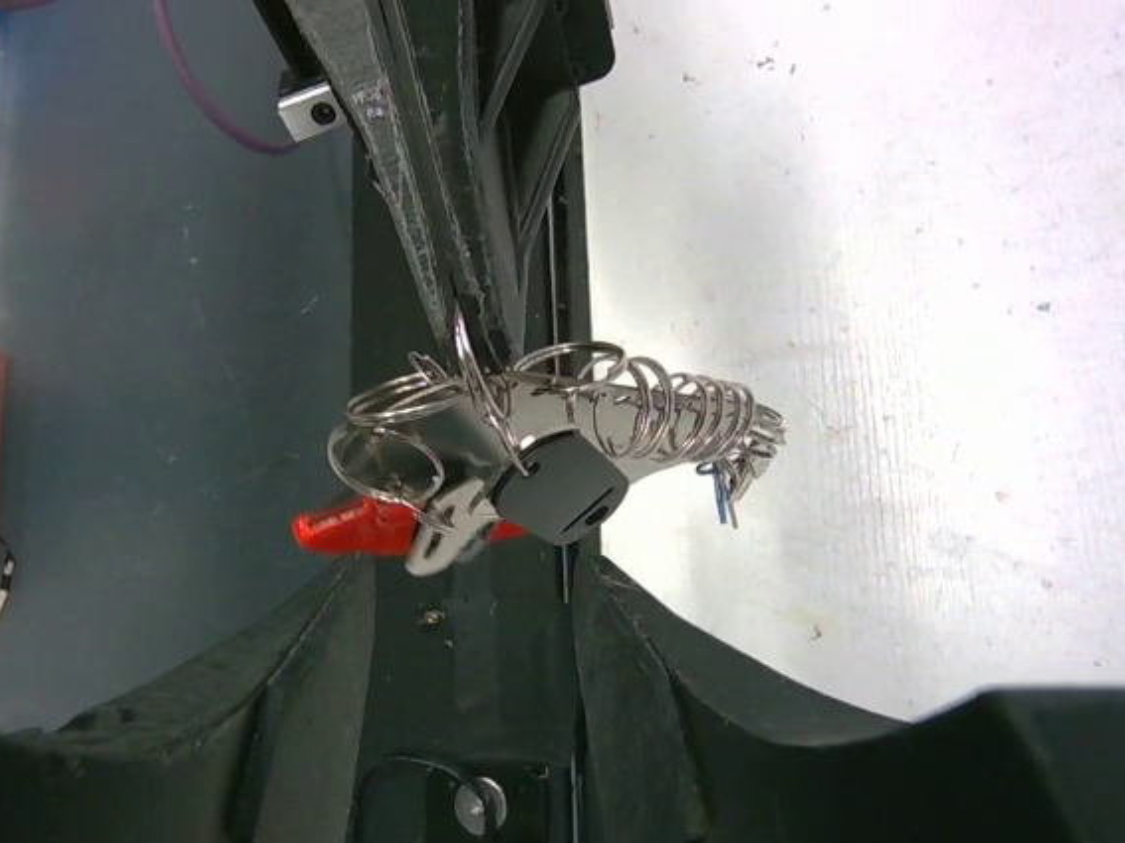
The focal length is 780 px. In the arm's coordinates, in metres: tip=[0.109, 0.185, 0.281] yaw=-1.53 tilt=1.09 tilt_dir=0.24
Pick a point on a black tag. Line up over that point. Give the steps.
Black tag: pixel (572, 490)
Spot straight below the gripper: (671, 601)
Error right in the picture ~ 0.020 m, ignoring height (the point only appears left of the landing spot because of the viewpoint)
Error up in the picture ~ 0.015 m
Picture right, in the arm's axes = (cos(yaw), sin(yaw)) = (cos(-1.53), sin(-1.53)) = (0.041, -0.999)
Picture up, in the arm's axes = (-sin(yaw), cos(yaw)) = (0.999, 0.041)
Move = error right * picture right + error up * picture up = 0.020 * (0.041, -0.999) + 0.015 * (0.999, 0.041) = (0.016, -0.019) m
Target = tip + move = (0.109, 0.185) + (0.016, -0.019) = (0.125, 0.166) m
Length of the move = sqrt(0.016**2 + (-0.019)**2) = 0.025 m
Lined up before moving (within 0.02 m)? 0.025 >= 0.02, so no
